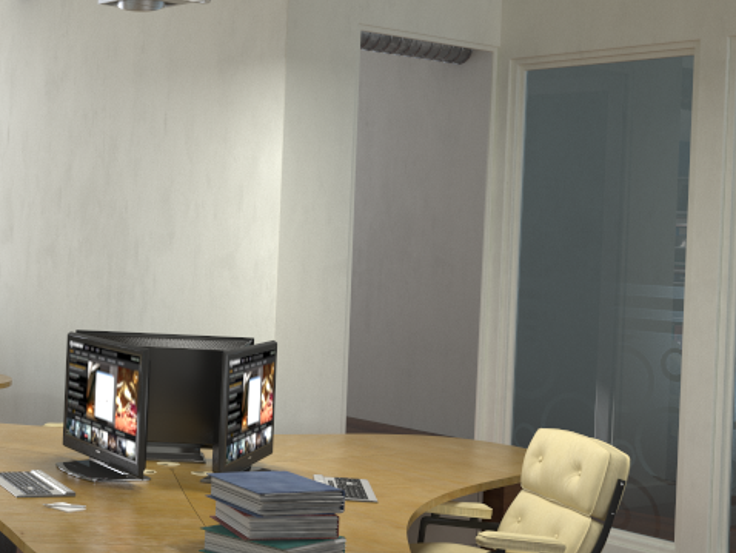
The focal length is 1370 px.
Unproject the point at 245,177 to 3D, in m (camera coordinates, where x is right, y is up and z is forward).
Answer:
(-0.71, 0.57, 7.94)

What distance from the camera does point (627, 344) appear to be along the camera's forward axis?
27.5 ft

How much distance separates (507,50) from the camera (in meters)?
8.91

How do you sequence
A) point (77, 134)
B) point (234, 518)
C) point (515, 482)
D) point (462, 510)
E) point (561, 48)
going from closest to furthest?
1. point (234, 518)
2. point (462, 510)
3. point (515, 482)
4. point (561, 48)
5. point (77, 134)

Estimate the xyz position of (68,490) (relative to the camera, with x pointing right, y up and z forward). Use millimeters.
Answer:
(-1122, -812, 5076)

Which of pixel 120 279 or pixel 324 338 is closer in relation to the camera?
pixel 324 338

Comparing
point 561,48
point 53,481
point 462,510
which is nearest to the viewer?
point 53,481

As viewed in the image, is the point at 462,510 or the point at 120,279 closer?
the point at 462,510

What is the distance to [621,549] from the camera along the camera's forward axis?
27.2 ft

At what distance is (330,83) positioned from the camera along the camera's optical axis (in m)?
7.95

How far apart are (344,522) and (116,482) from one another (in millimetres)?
998

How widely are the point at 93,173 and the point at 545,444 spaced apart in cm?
435

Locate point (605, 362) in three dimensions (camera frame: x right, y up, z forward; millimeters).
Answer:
(1355, -500, 8472)

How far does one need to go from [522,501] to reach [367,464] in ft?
2.60

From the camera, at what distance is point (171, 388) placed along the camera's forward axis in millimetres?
6077

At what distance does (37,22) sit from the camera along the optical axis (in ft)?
31.7

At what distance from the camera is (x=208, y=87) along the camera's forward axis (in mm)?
8202

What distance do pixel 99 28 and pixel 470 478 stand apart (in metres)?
4.46

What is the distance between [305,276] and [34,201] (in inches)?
107

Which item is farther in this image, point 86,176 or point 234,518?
point 86,176

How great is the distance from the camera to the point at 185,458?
19.8 ft

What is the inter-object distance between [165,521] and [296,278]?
3.22 meters

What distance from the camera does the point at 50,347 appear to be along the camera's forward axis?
944cm
